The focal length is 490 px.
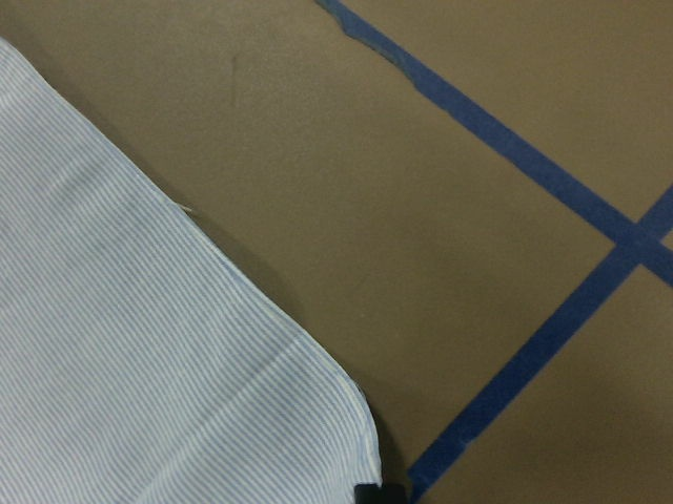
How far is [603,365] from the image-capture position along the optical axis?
170mm

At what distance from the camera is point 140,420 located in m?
0.20

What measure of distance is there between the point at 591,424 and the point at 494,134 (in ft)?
0.36

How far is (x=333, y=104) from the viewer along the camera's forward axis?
0.674ft

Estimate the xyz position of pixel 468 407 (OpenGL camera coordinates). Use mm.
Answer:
(48, -58, -178)

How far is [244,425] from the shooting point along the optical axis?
191mm

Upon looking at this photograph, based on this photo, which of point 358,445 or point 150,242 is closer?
point 358,445

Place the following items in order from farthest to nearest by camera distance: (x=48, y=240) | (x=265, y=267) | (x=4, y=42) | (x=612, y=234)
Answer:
(x=4, y=42) > (x=48, y=240) > (x=265, y=267) > (x=612, y=234)

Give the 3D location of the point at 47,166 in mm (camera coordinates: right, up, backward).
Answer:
(-138, 40, -232)

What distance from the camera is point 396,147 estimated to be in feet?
0.65

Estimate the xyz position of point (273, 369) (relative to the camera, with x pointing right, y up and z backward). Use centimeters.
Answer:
(-2.5, -4.7, -19.4)

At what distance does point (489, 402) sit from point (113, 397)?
0.15 meters

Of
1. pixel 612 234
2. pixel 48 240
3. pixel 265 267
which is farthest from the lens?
pixel 48 240

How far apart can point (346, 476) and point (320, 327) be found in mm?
56

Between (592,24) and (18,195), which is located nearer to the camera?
(592,24)

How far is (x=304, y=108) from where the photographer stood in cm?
20.8

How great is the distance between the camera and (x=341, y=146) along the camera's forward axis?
202 mm

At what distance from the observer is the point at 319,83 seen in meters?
0.21

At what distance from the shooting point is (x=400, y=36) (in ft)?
0.67

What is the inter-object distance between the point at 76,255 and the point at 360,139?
0.14 meters

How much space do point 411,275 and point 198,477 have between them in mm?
115

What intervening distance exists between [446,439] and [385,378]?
0.03 metres

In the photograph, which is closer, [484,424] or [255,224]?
[484,424]
